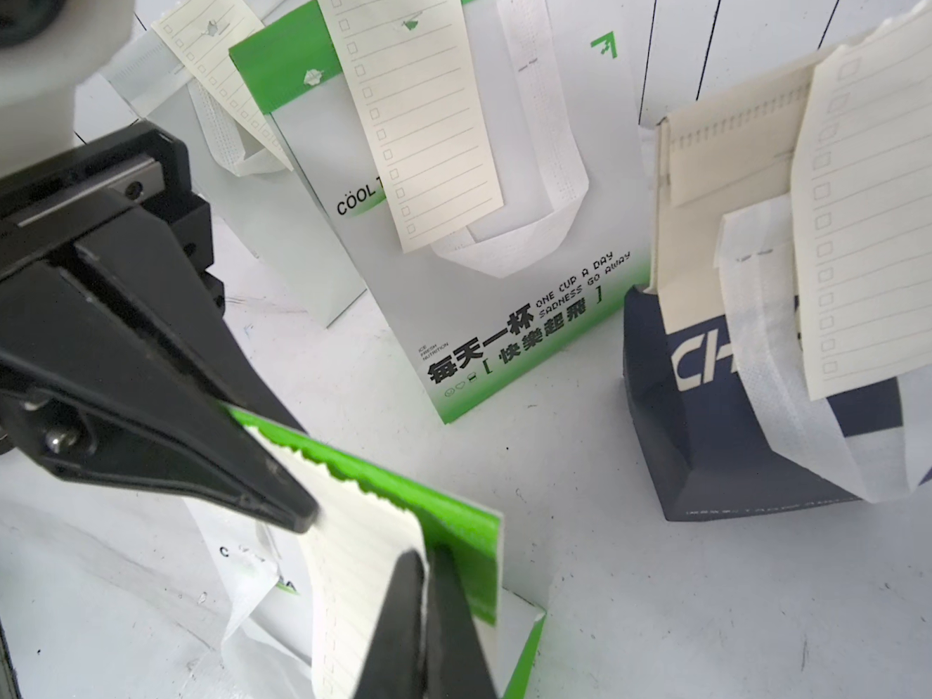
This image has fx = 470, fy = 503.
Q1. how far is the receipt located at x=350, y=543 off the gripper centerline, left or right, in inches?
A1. left: 0.7 inches

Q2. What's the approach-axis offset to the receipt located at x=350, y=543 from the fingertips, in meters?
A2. about 0.011 meters

